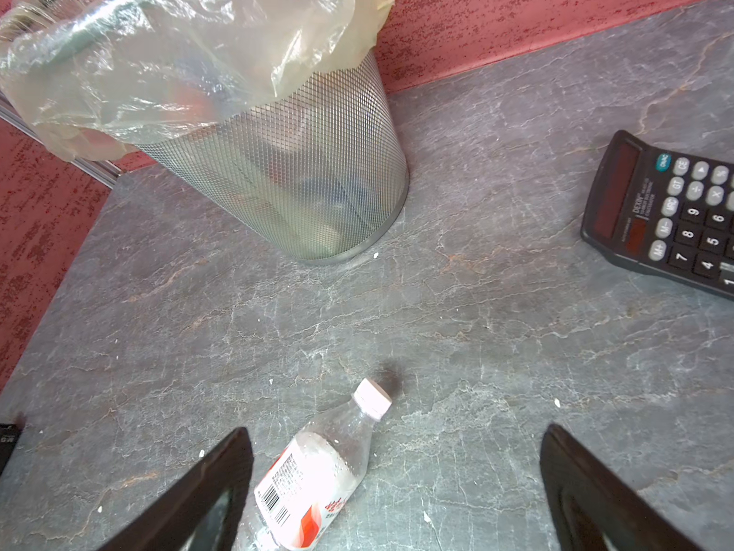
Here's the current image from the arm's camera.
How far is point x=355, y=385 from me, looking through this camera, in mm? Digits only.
330

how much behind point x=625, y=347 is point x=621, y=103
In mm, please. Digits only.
86

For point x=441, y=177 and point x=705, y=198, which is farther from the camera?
point x=441, y=177

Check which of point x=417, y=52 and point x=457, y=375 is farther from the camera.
point x=417, y=52

